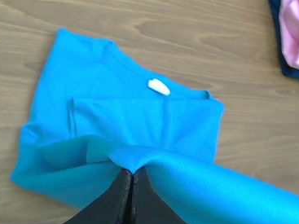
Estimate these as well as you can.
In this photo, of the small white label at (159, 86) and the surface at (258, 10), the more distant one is the surface at (258, 10).
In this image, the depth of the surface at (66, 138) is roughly 330 millimetres.
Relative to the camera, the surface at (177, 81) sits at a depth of 439 millimetres.
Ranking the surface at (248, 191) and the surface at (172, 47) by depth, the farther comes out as the surface at (172, 47).
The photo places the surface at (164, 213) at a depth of 88 millimetres.
